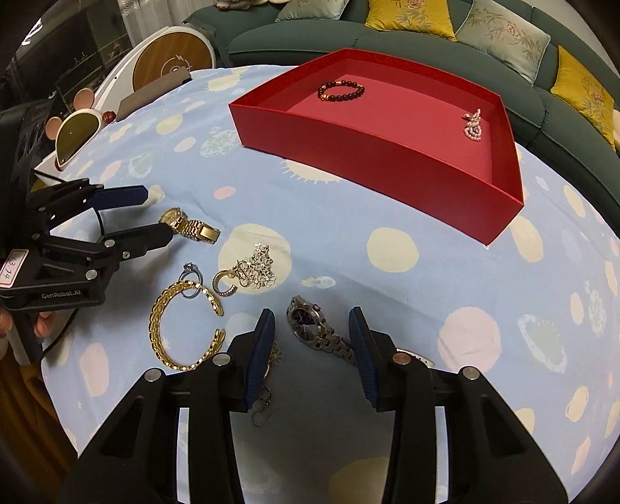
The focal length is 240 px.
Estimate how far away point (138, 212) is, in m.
0.19
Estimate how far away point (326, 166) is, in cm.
18.1
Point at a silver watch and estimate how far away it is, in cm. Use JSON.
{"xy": [306, 319], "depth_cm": 12.6}
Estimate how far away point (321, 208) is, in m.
0.17
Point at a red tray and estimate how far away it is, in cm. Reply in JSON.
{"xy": [446, 184], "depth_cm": 12.8}
